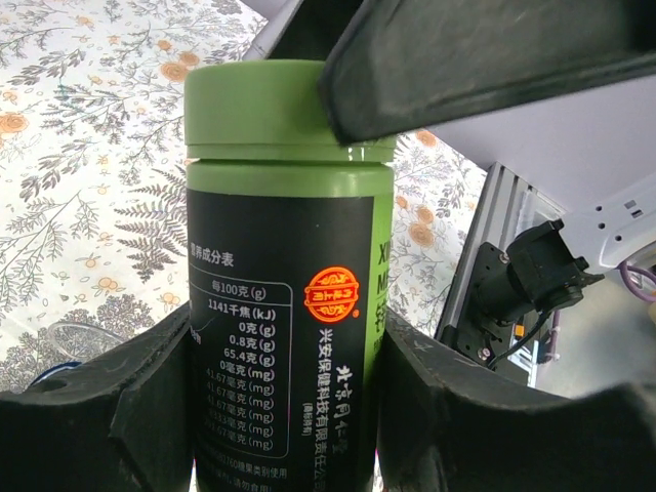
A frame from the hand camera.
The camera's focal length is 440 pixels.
distance camera to point 286,298 (cm): 9
camera-to-point 632,179 distance (cm): 75
depth at point 543,189 (cm): 81
point 542,269 camera distance (cm): 49
proximity winner point 484,233 vs point 151,434: point 151,434
point 601,81 depth estimate (cm): 8
